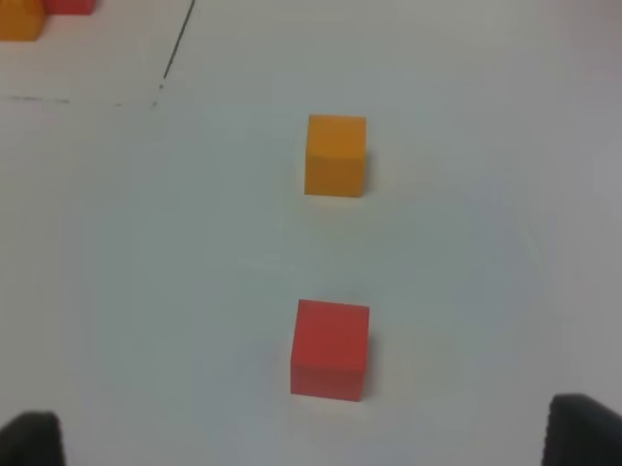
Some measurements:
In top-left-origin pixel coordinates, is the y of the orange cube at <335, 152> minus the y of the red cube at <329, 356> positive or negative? negative
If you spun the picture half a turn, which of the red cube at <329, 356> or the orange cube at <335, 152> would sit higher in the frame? the red cube
